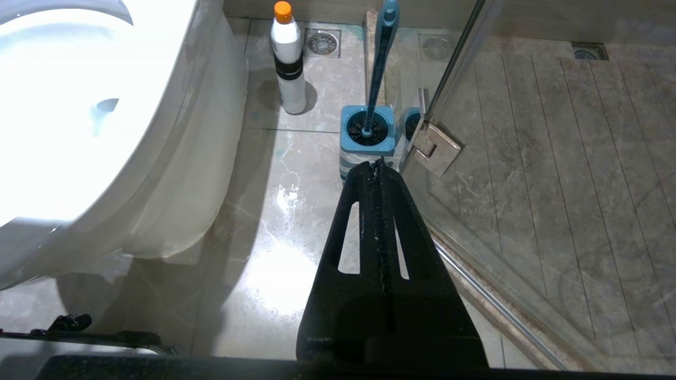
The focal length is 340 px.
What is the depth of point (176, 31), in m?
0.403
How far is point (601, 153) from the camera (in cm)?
35.3
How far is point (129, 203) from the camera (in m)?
0.371
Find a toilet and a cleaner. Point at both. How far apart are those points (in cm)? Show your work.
Toilet: at (76, 130), depth ~ 56.8 cm
Cleaner: at (285, 33), depth ~ 64.5 cm
Offset in the image plane ~ 39.7 cm
Depth offset = 64.5 - 56.8 = 7.7 cm
Distance = sqrt(offset in the image plane**2 + depth offset**2) = sqrt(39.7**2 + 7.7**2) = 40.4 cm
